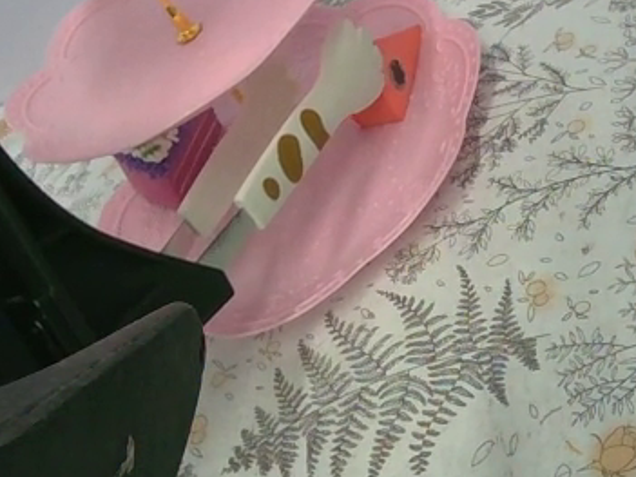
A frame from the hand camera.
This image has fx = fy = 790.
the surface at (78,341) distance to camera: 26.5 cm
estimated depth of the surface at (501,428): 30.8 cm
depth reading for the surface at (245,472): 36.9 cm
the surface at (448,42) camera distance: 44.3 cm
